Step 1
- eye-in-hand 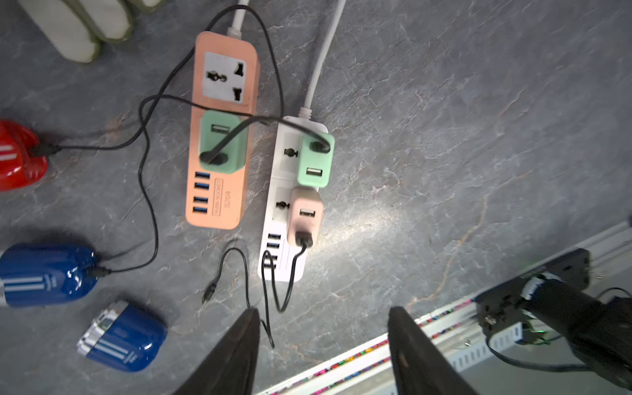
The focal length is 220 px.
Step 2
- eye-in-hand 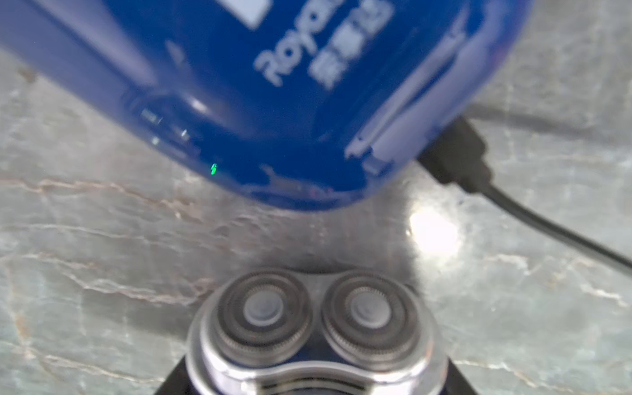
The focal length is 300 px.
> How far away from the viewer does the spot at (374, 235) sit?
Estimated at 7.9 centimeters.
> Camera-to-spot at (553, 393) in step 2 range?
Somewhere near 11.4 centimeters.
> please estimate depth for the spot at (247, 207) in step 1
Around 24.5 centimeters.
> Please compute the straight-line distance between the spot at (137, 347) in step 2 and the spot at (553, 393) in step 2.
Roughly 14.4 centimeters in a straight line.
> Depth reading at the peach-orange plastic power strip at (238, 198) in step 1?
Its depth is about 21.2 centimeters.
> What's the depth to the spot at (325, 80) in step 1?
Its depth is about 23.3 centimeters.
